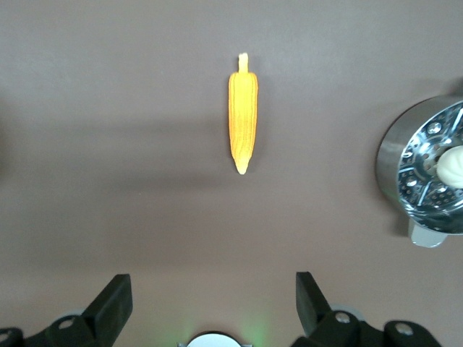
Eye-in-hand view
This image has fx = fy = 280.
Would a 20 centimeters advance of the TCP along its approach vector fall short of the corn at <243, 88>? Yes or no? yes
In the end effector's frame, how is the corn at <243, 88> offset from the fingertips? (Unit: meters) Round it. The TCP reaches the corn at <243, 88> after a tool-frame translation of 0.03 meters to the right, 0.17 meters up and 0.32 meters forward.
